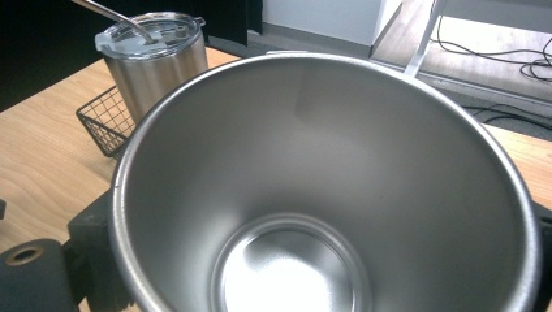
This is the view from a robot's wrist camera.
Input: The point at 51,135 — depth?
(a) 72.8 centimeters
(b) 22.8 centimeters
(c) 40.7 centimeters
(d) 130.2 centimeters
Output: c
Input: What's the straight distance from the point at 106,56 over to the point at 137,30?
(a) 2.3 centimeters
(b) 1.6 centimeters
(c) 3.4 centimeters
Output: c
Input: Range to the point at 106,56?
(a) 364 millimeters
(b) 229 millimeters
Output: b
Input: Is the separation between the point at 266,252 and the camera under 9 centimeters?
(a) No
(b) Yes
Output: a
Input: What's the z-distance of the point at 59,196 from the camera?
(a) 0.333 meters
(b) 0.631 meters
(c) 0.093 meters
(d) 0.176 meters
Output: a
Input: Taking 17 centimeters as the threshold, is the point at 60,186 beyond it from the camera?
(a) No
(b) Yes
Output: b
